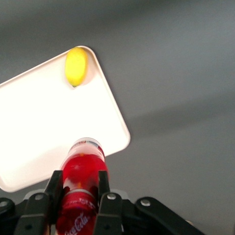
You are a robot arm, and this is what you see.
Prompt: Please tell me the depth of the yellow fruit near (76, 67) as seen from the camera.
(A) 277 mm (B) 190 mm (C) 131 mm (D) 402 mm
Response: D

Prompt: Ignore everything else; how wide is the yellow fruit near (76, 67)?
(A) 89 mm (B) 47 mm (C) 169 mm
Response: B

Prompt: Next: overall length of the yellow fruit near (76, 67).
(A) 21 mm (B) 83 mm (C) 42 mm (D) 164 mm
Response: B

